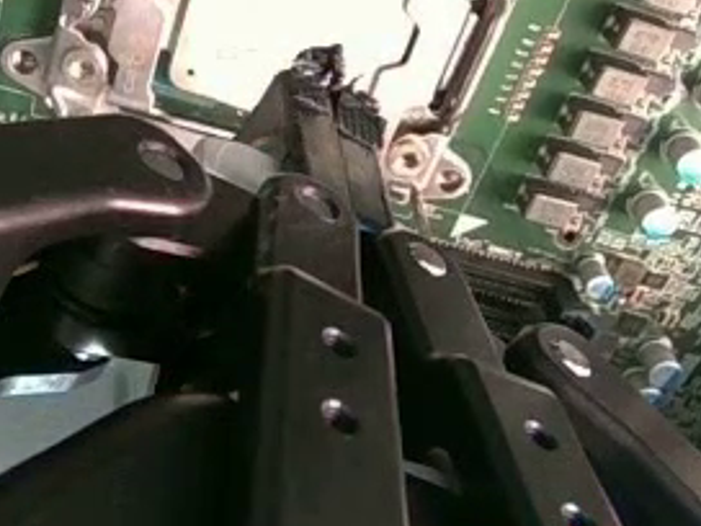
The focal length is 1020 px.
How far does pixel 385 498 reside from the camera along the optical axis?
0.08 m

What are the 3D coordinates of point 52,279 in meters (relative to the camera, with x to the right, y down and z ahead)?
(-0.031, 0.002, 0.104)

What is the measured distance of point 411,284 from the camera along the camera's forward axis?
4.63 inches

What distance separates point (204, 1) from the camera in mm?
189

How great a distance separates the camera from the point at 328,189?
0.428 feet

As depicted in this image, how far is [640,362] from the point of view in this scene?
0.850 ft

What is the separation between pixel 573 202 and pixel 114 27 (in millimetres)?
104

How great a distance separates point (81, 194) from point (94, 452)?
0.03 meters

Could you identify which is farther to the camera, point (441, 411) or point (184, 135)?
point (184, 135)

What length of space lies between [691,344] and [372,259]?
15.8 centimetres

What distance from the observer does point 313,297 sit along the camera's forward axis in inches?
3.98

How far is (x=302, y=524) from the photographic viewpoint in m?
0.07

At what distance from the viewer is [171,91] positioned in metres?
0.20

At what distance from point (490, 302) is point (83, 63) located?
0.11 meters

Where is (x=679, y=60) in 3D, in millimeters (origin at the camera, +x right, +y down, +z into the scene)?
(67, -42, 214)

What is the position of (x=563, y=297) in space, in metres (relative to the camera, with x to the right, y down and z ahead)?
(0.048, 0.008, 0.240)

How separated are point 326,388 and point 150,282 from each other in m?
0.03

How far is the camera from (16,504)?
71 mm
